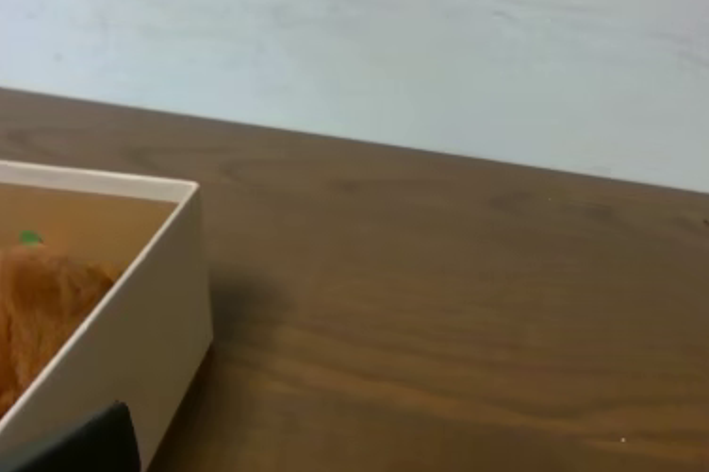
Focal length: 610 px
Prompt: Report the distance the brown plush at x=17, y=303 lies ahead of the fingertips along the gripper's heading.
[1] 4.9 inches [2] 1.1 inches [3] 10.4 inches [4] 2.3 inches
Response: 1

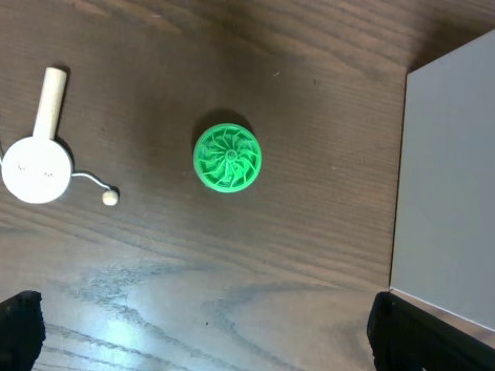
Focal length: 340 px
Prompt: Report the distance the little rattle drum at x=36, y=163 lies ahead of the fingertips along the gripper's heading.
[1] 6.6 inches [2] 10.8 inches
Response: 1

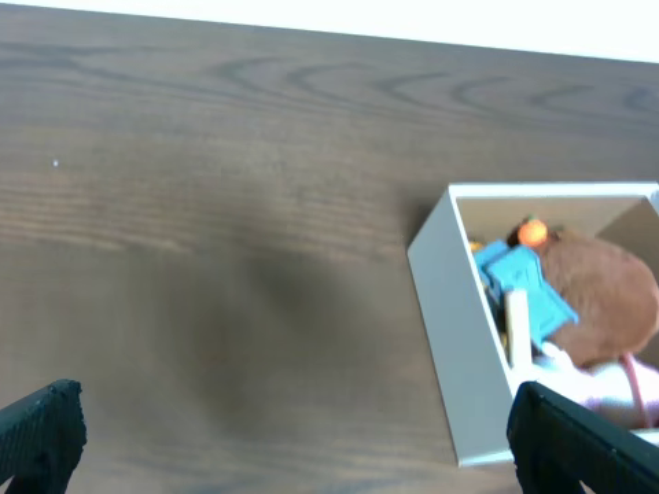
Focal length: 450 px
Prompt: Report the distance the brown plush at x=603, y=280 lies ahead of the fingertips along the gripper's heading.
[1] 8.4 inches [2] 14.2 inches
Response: 1

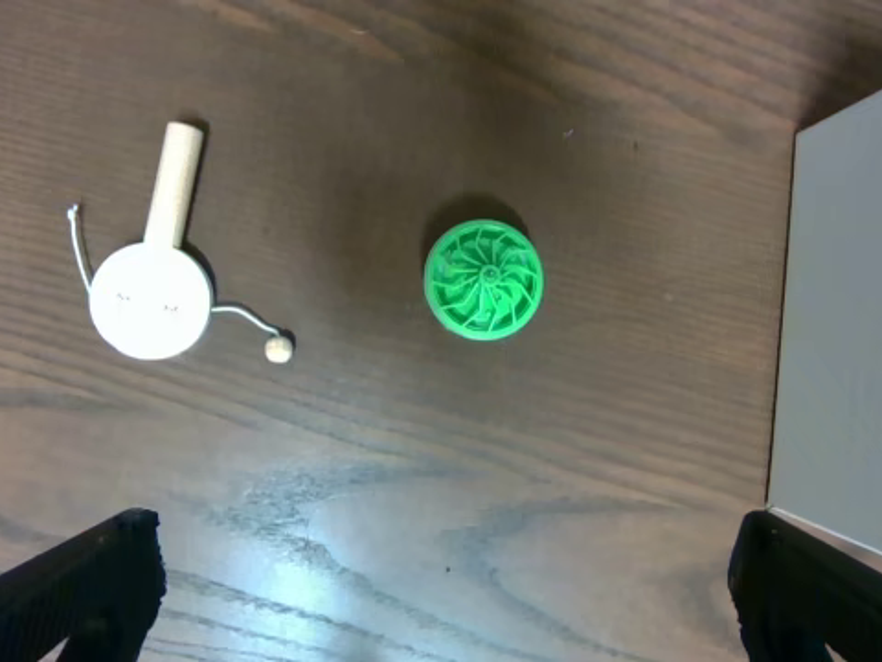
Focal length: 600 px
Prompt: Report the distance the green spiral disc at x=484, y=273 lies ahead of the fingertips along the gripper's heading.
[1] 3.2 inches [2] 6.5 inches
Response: 2

